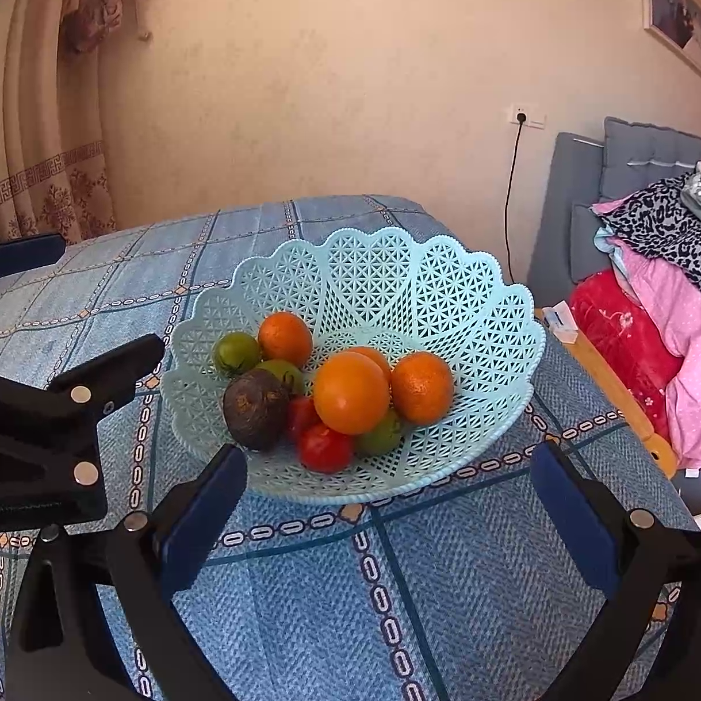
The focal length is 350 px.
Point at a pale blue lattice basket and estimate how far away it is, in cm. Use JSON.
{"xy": [383, 290], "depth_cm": 27.5}
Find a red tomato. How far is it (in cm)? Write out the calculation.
Location: (326, 451)
Edge pixels: (300, 439), (350, 461)
Size in pixels = sqrt((350 - 300)^2 + (461 - 439)^2) = 55 px
Real size: about 2.6 cm
Distance from the camera = focal length * real size / size in pixels = 350 * 2.6 / 55 = 16.5 cm
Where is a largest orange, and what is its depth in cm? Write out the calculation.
Location: (348, 386)
Edge pixels: (351, 352), (351, 435)
Size in pixels = 435 - 352 = 83 px
Real size: about 3.8 cm
Distance from the camera = focal length * real size / size in pixels = 350 * 3.8 / 83 = 16.0 cm
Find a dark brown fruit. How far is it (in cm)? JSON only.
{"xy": [255, 402], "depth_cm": 16.2}
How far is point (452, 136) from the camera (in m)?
1.113
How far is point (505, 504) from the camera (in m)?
0.162
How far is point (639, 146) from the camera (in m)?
1.006
